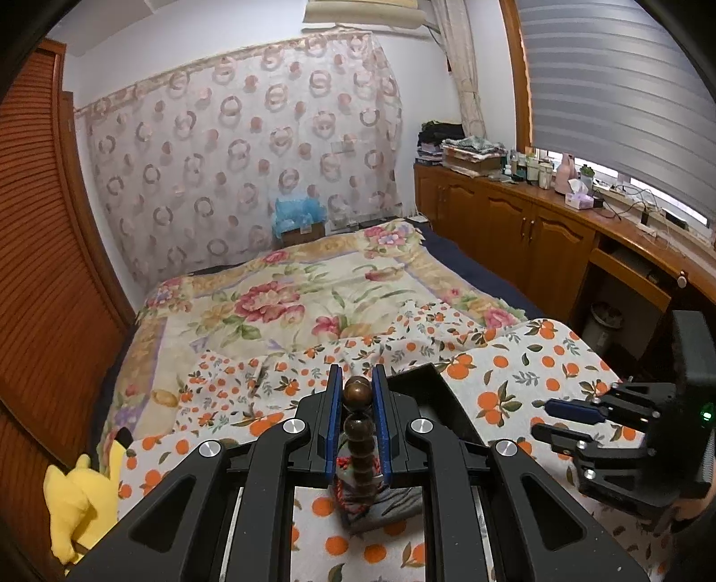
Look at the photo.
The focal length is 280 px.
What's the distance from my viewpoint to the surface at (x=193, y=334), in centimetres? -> The camera sees the surface at (x=193, y=334) at a depth of 88.3 cm.
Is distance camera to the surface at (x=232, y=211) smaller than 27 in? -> nope
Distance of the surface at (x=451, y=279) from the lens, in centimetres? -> In camera coordinates, the surface at (x=451, y=279) has a depth of 100.0 cm.
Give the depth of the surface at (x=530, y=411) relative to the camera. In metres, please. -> The camera is separated from the surface at (x=530, y=411) by 0.256 m.
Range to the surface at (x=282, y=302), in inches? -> Seen from the camera, the surface at (x=282, y=302) lies at a depth of 38.9 in.
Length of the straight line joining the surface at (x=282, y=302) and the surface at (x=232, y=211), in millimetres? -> The surface at (x=282, y=302) and the surface at (x=232, y=211) sit about 1147 mm from each other.
